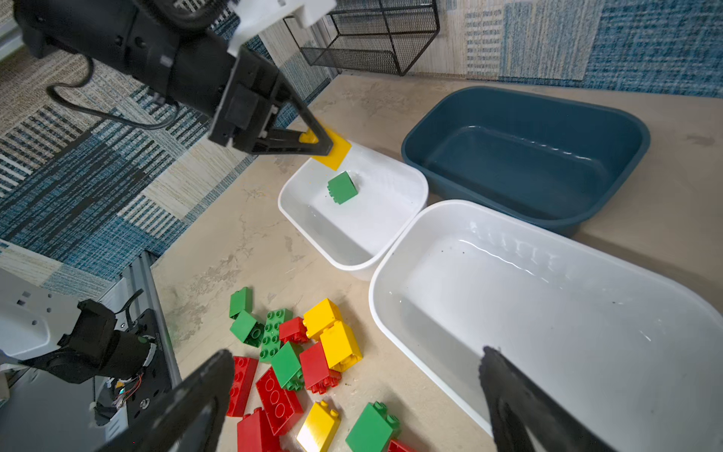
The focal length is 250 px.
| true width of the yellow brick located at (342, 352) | 39 mm. |
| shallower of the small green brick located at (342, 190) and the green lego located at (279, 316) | The green lego. |
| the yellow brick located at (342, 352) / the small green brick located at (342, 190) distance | 245 mm. |
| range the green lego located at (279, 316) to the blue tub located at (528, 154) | 414 mm. |
